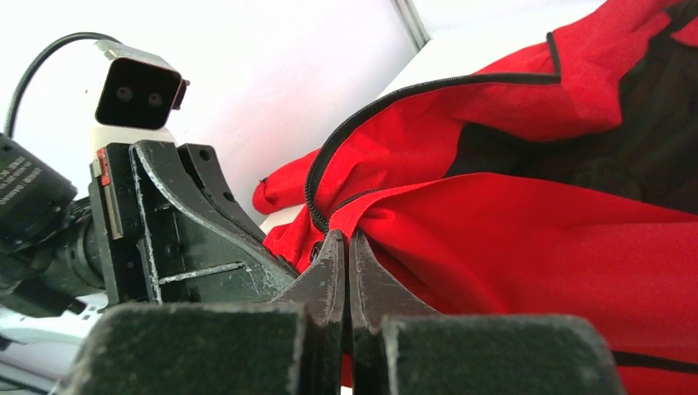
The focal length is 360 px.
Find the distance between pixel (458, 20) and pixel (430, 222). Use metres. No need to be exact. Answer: Approx. 0.76 m
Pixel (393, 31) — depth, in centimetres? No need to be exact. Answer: Approx. 84 cm
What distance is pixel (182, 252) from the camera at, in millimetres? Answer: Approx. 194 mm
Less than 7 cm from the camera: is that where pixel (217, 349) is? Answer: Yes
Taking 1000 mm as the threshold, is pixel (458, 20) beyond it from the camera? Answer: No
